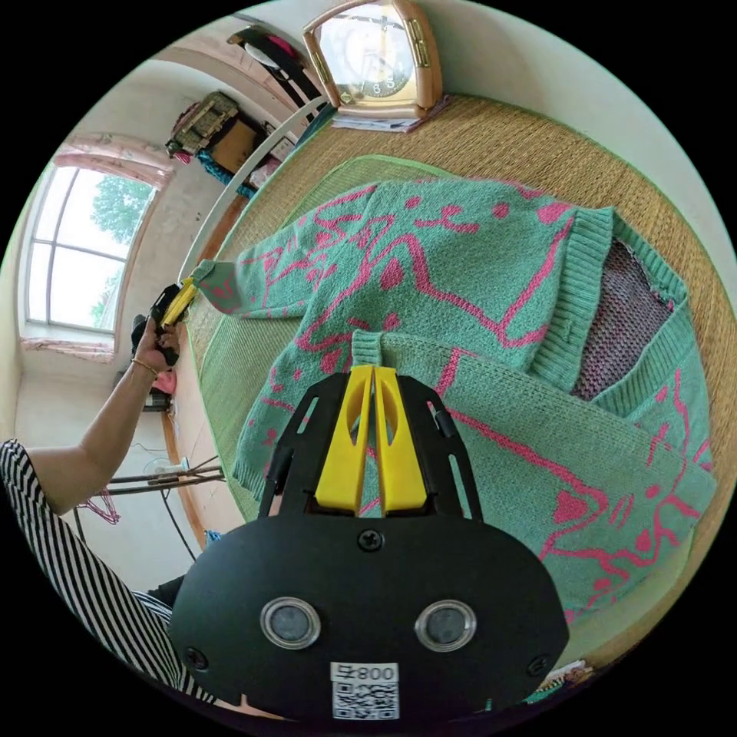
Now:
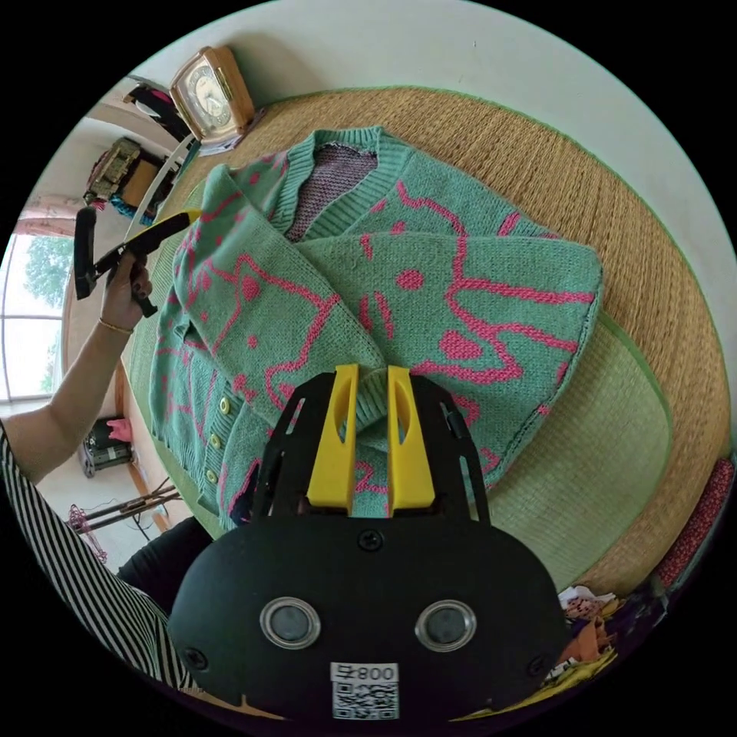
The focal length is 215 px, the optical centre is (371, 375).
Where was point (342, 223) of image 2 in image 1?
[636, 396]
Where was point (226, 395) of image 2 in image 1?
hidden
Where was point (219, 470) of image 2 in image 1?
hidden
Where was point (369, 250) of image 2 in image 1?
[651, 459]
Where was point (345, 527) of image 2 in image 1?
on the gripper
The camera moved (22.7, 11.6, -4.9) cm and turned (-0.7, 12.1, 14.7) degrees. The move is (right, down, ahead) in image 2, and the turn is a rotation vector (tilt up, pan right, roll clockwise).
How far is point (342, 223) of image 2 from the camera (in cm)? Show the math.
In image 1: (636, 396)
Lens distortion: too large to triangulate
Depth ≈ 18.6 cm
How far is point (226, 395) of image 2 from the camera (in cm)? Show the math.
In image 1: hidden, so can't triangulate
Depth ≈ 24.2 cm
